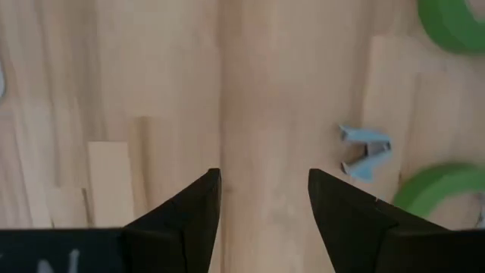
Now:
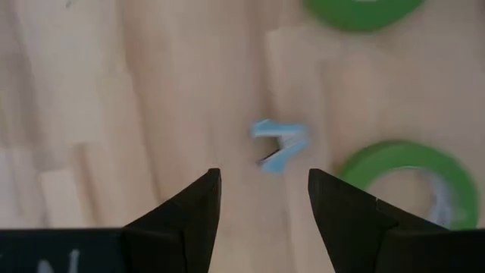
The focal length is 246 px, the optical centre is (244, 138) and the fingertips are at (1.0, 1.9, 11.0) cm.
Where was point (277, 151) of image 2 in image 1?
[362, 158]
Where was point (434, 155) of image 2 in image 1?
out of view
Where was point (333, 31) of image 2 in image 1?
[437, 47]
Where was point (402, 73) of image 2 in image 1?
out of view
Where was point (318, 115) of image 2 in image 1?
[401, 127]
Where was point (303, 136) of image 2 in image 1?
[387, 146]
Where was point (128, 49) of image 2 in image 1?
[221, 23]
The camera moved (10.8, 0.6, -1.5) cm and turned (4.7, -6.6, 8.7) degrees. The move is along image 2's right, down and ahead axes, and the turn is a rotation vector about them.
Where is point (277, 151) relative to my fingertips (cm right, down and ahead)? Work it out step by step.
Same point in image 1: (362, 158)
Lens distortion: small
Without the rotation = (362, 158) rotated by (-4.7, 6.6, -8.7) degrees = (403, 159)
Shift in x = 403 − 277 = 126 px
Pixels from centre = 403 − 244 = 159 px
Depth = (focal length × move right − pixels from centre × move ahead) ÷ shift = (246 × 10.8 − 159 × (-1.5)) ÷ 126 = (2656.8 − (-238.5)) ÷ 126 = 2895.3 ÷ 126 = 23.0 cm
Right of the camera = (x − centre x) × depth ÷ focal length = (277 − 244) × 23.0 ÷ 246 = 3.1 cm
Down from the camera = (y − centre y) × depth ÷ focal length = (151 − 138) × 23.0 ÷ 246 = 1.2 cm
From the fingertips = (right, down, depth) − fingertips = (3.1, 1.2, 23.0) − (1.0, 1.9, 11.0) = (2.1, -0.7, 12.0) cm
If I closed now, would that point be between the fingertips? no
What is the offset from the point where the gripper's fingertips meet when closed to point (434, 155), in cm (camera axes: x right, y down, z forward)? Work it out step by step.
Same point in image 1: out of view, so can't triangulate
Depth ≈ 20.8 cm
Right of the camera ≈ 16.3 cm
Down from the camera ≈ 1.4 cm
From the fingertips = (right, down, depth) − fingertips = (16.3, 1.4, 20.8) − (1.0, 1.9, 11.0) = (15.3, -0.5, 9.8) cm
If I closed now, would that point be between the fingertips? no
